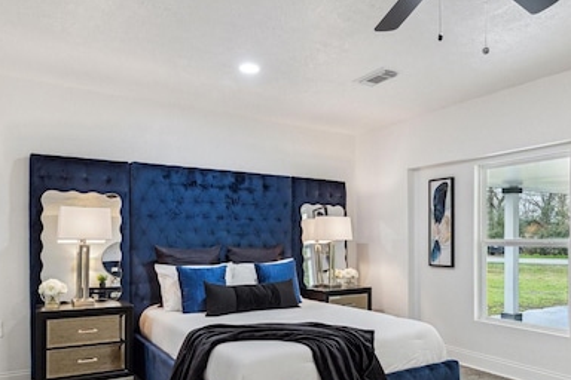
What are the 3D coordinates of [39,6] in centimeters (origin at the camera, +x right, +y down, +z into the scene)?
(-145, -107, 298)

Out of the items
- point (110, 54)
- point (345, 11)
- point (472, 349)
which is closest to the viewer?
point (345, 11)

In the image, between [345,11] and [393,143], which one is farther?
[393,143]

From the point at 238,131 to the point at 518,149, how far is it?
280cm

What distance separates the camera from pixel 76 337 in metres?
3.65

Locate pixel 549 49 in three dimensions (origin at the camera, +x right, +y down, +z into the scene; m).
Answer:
(1.91, -1.00, 3.46)

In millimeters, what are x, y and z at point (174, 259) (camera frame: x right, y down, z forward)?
(-1041, 662, 4436)

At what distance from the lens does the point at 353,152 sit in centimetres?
609

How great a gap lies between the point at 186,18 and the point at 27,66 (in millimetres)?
1681

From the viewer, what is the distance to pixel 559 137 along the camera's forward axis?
3.86m

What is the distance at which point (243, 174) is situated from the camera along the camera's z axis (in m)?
5.06

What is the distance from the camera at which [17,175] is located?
412 cm

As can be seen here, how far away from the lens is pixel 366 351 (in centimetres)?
281

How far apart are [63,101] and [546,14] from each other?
3.85 metres

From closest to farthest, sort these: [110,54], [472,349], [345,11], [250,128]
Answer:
1. [345,11]
2. [110,54]
3. [472,349]
4. [250,128]

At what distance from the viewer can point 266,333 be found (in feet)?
9.63

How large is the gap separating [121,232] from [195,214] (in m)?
0.74

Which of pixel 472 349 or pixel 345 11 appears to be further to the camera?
pixel 472 349

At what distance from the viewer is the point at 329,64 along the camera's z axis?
3.81m

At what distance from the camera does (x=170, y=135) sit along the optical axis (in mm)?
4840

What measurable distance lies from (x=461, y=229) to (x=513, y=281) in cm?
72

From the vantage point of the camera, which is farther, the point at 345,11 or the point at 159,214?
the point at 159,214

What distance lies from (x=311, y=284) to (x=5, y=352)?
9.93 feet
